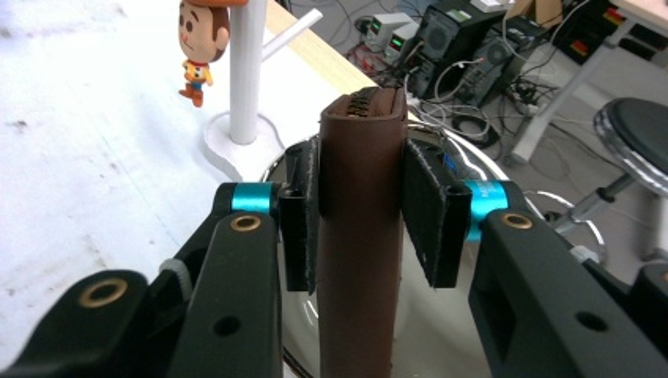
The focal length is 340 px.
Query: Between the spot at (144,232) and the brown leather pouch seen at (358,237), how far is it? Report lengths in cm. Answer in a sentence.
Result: The brown leather pouch seen at (358,237) and the spot at (144,232) are 17.5 cm apart.
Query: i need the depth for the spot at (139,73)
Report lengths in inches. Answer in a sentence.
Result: In camera coordinates, the spot at (139,73) has a depth of 12.0 in.
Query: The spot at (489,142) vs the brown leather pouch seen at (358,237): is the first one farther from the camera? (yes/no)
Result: Yes
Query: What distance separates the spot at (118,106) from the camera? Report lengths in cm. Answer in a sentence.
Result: The depth of the spot at (118,106) is 27.5 cm.
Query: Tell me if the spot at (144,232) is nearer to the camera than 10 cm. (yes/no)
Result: No
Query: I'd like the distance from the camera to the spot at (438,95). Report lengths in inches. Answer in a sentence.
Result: Looking through the camera, the spot at (438,95) is about 61.8 in away.
